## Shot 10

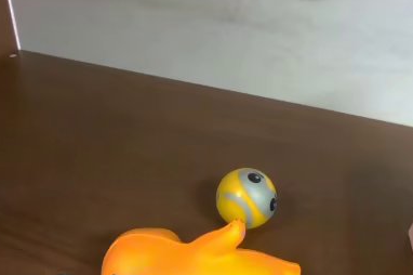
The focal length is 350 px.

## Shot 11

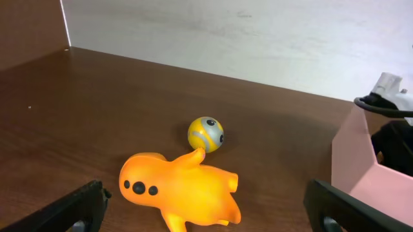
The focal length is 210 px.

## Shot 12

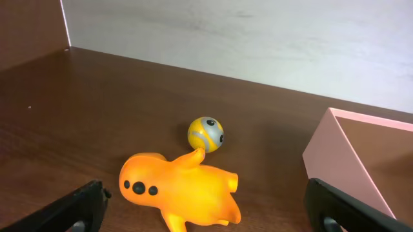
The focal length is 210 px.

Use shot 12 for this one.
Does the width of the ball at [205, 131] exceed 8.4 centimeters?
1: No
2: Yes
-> 1
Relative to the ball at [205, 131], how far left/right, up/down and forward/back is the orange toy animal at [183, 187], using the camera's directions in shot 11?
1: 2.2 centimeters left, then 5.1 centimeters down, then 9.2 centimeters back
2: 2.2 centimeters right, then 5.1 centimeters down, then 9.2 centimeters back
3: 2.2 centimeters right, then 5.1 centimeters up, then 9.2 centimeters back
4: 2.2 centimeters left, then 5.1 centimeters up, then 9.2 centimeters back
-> 1
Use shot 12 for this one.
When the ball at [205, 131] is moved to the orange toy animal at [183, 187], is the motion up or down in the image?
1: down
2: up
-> 1
